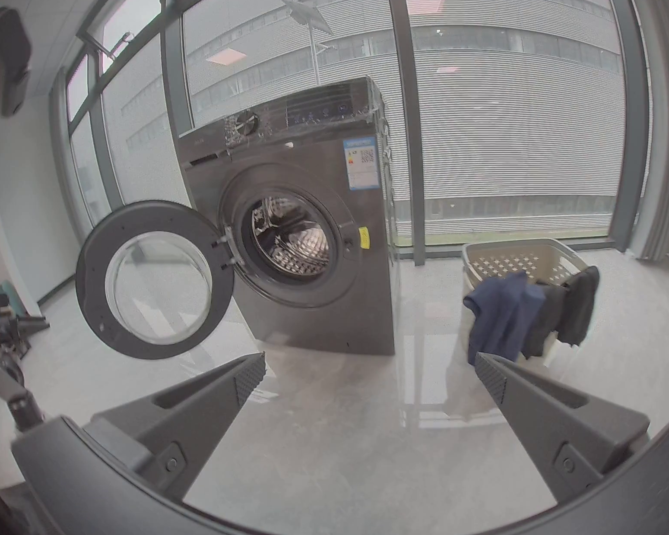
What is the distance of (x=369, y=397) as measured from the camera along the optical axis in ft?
2.155

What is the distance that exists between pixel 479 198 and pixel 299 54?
1292 mm

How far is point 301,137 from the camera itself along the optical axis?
0.439 meters

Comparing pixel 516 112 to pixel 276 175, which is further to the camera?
pixel 516 112

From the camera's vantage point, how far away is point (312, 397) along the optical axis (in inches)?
27.34

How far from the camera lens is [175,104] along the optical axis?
3.662 ft

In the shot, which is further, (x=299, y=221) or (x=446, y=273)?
(x=446, y=273)

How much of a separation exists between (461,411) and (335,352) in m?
0.466

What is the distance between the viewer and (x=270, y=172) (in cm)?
51.5

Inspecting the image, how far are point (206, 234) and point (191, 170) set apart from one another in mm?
200

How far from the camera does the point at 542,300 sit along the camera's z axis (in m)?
0.407

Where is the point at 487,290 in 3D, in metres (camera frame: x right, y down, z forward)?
(0.351, 0.061, 0.450)

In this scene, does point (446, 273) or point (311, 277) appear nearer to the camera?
point (311, 277)

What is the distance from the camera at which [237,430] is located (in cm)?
61.9

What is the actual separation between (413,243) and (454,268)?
0.890 feet

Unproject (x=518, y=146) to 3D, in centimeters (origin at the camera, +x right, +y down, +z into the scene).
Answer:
(97.3, -63.3, 84.8)

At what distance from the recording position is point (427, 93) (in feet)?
2.825

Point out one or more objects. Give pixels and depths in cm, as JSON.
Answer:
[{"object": "basket", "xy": [525, 262], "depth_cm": 62.8}]
